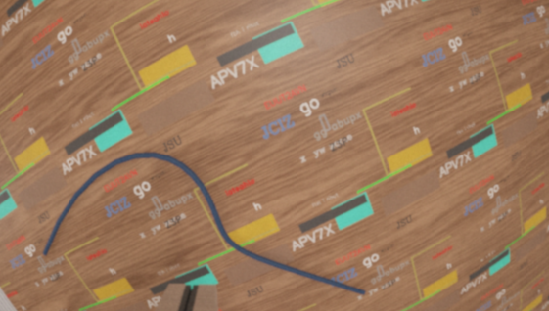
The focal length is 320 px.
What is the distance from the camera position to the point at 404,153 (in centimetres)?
31.5

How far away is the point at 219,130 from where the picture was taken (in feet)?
0.97

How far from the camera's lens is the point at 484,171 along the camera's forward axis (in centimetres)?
32.9

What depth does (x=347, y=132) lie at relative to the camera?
306mm

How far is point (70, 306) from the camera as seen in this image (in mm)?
315

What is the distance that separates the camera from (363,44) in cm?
29.2

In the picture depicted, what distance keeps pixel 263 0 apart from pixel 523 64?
0.32 meters

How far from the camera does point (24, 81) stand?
0.26 meters

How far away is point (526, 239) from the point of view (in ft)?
1.18

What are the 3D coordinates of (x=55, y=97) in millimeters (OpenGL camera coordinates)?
(-221, 65, -271)

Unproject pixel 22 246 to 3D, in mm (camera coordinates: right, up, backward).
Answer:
(-306, -107, -295)

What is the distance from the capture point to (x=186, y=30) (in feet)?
0.90

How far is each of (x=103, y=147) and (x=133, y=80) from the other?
2.87 inches

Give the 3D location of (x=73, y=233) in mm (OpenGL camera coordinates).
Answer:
(-221, -83, -299)

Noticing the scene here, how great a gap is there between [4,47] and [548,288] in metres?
0.87

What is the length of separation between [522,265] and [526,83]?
0.26 m
